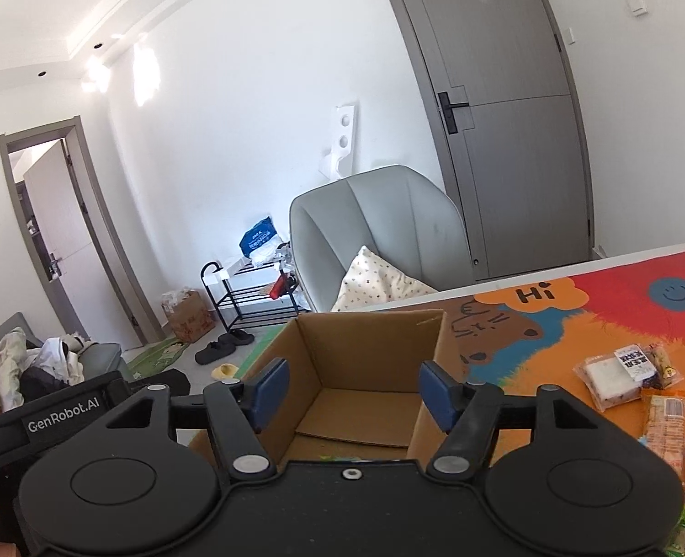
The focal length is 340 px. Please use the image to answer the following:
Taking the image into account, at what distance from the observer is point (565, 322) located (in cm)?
34.5

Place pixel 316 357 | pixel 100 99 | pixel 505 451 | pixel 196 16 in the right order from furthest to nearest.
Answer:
pixel 100 99 > pixel 196 16 > pixel 316 357 > pixel 505 451

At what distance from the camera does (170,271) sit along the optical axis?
2.489 metres

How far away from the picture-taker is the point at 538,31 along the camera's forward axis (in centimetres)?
122.8

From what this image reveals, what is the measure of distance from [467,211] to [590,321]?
1.562 meters

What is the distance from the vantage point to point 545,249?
5.726 feet

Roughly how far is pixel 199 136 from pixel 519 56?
197.0cm

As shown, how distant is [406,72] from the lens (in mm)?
1533

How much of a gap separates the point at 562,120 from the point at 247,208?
1958mm

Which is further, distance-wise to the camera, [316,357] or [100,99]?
[100,99]

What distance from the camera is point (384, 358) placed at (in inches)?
12.40

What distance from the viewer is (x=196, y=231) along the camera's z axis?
2267 mm

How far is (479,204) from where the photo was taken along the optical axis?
1.742 meters

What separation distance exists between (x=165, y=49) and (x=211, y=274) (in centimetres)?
163.3

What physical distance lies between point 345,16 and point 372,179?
1267 mm

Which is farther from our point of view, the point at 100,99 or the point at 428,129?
the point at 100,99

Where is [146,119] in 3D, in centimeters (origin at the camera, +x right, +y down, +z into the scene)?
(-142.4, -115.0, 196.9)

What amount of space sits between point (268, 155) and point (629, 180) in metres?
1.927

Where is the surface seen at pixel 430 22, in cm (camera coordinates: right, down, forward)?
(44.5, -134.2, 136.8)

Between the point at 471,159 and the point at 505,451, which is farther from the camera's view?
the point at 471,159

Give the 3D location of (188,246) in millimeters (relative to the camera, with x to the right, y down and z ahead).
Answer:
(-1143, -238, 2346)

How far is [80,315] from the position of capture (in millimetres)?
2560

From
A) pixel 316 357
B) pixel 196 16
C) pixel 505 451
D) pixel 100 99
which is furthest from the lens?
pixel 100 99
